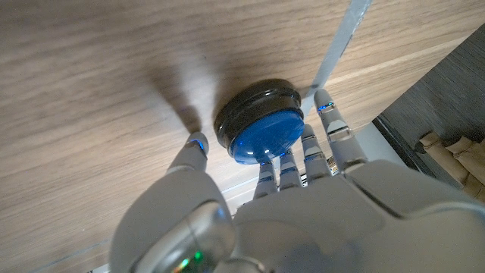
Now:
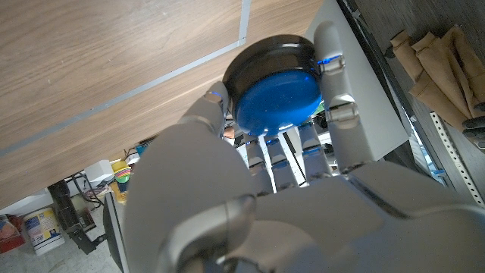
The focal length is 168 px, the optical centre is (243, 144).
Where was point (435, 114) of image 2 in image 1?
out of view
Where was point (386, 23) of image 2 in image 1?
[409, 122]
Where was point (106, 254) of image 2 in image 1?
out of view
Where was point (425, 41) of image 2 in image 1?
[462, 145]
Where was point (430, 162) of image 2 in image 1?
out of view
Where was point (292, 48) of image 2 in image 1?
moved
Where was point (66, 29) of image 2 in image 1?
[113, 201]
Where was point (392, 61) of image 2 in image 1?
[424, 156]
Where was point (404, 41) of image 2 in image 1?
[435, 141]
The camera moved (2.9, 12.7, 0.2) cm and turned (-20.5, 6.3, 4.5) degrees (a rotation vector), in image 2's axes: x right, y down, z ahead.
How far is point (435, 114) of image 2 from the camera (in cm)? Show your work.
Match in image 1: out of view, so can't triangulate
Depth by eye: about 135.6 cm
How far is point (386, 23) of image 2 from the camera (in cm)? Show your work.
Match in image 1: (409, 122)
Lens distortion: small, but non-square pixels can throw off triangulation
Depth by eye: about 137.1 cm
